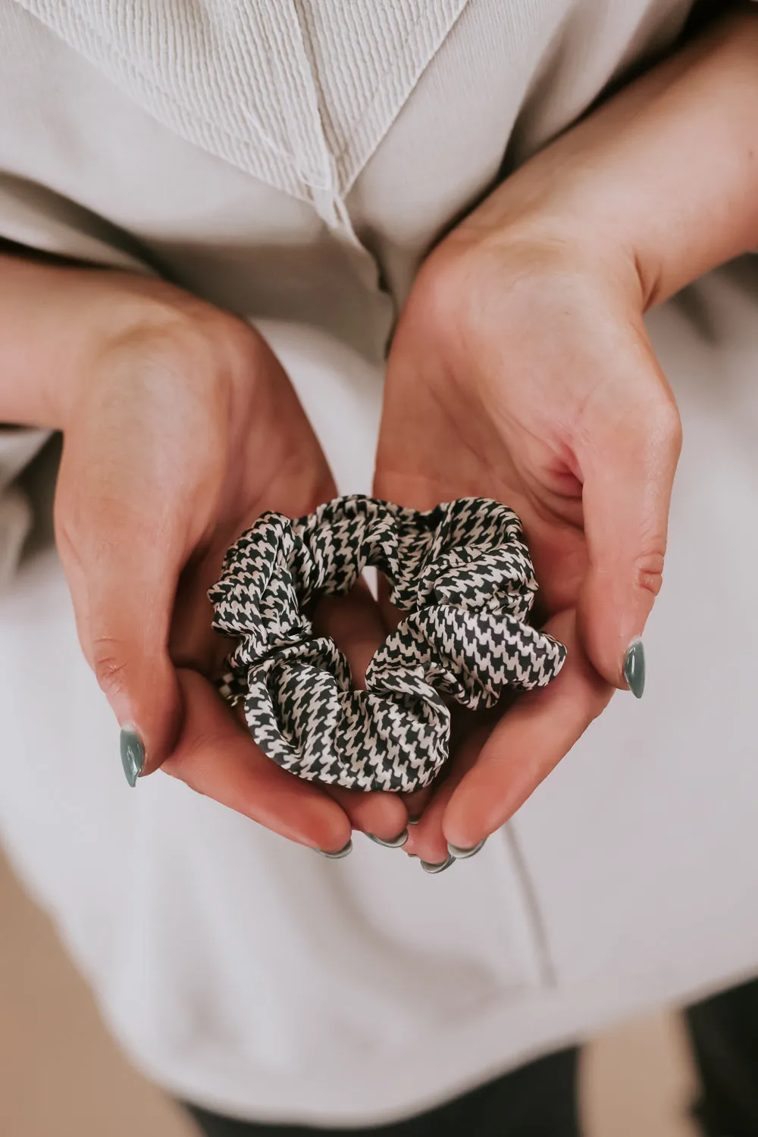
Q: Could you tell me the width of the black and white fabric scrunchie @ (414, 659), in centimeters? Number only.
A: 9
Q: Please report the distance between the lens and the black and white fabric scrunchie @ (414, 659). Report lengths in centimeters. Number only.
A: 43
